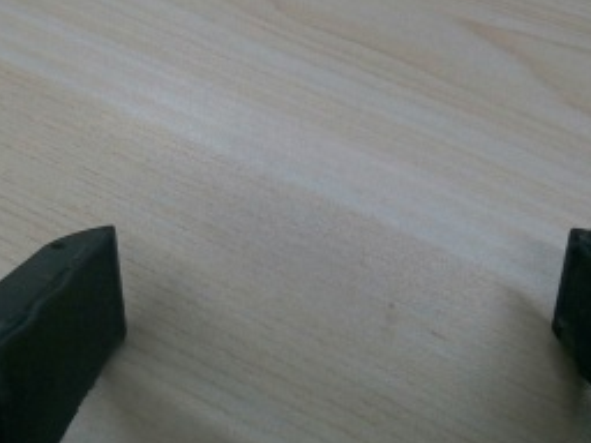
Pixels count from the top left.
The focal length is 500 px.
Out of point x=236, y=384 and point x=248, y=31, which one is the farther away? Answer in a sentence.
Point x=248, y=31 is further away.
For this image, determine the depth of point x=289, y=33. Answer in a sentence.
I'd say 14.0 centimeters.
Give me the range from the camera to point x=372, y=354. Tell me briefly.
9.9 centimeters.
how far is it point x=467, y=1 to point x=248, y=31
Answer in a sentence.
They're about 6.5 centimeters apart.
